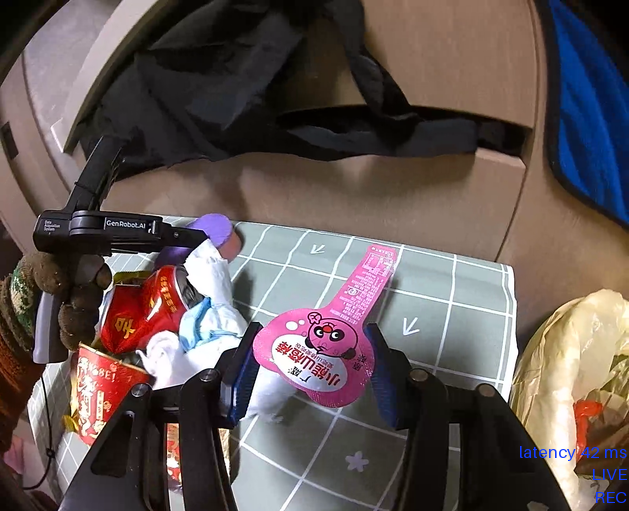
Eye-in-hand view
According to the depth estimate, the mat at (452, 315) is 6.0 inches from the camera.
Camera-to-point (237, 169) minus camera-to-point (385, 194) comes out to 1.8 inches.
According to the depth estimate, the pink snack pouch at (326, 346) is 3.7 inches from the camera.
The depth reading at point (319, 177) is 7.8 inches.
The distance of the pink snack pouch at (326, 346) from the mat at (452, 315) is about 4.3 inches.
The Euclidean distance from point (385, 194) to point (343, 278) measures 3.0 inches.
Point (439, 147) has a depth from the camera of 5.0 inches.
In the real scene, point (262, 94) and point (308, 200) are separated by 4.6 inches, point to point.
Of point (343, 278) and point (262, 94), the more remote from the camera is point (343, 278).
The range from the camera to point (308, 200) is 8.8 inches.
